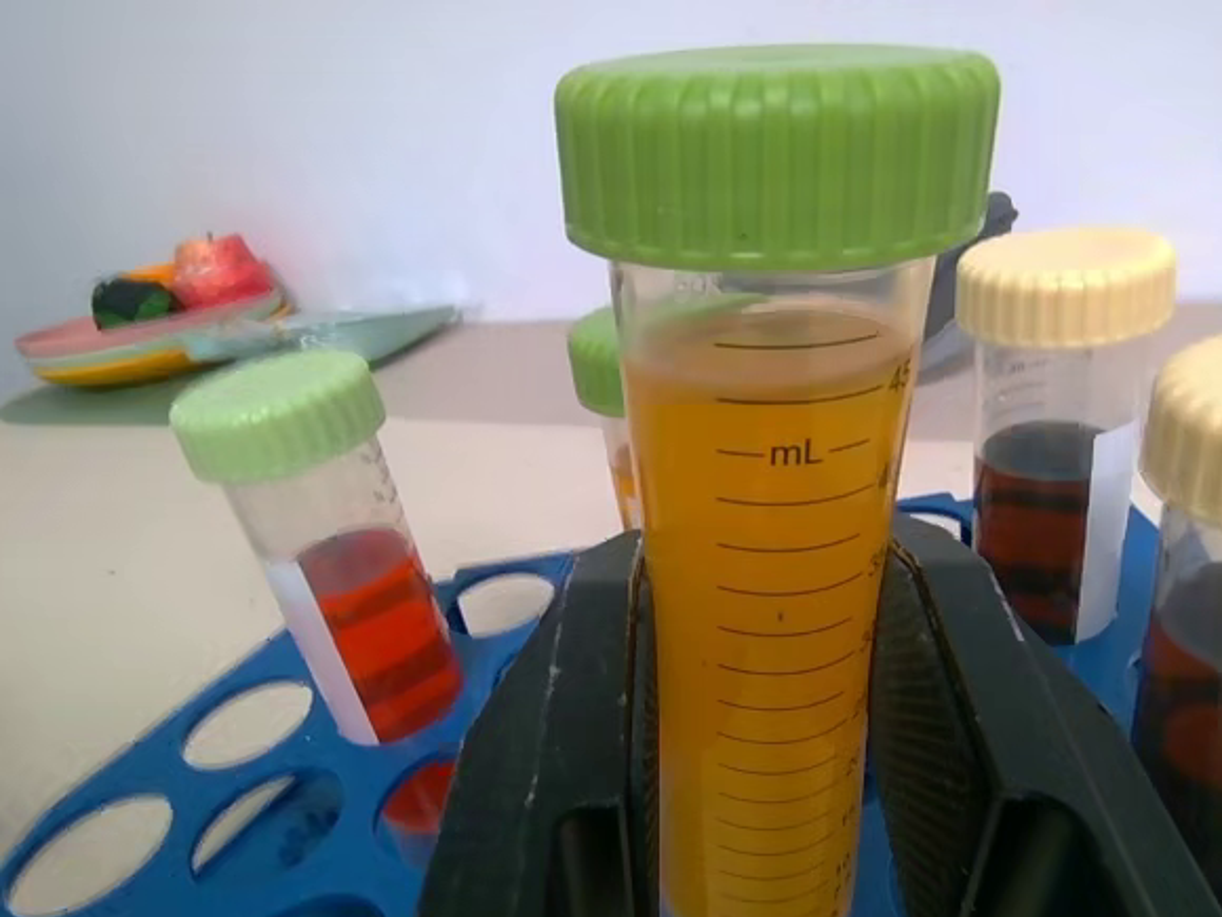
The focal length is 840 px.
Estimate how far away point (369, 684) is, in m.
0.16
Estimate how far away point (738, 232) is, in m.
0.06
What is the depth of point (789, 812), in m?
0.09
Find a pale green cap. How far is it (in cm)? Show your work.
Location: (274, 416)
Opposite edges: (184, 450), (373, 383)
Size in the image = √((373 − 184)² + (450 − 383)²) = 201 px
True size ≈ 3.4 cm
Distance = focal length × true size ÷ size in the image = 840 × 3.4 ÷ 201 = 14.2 cm
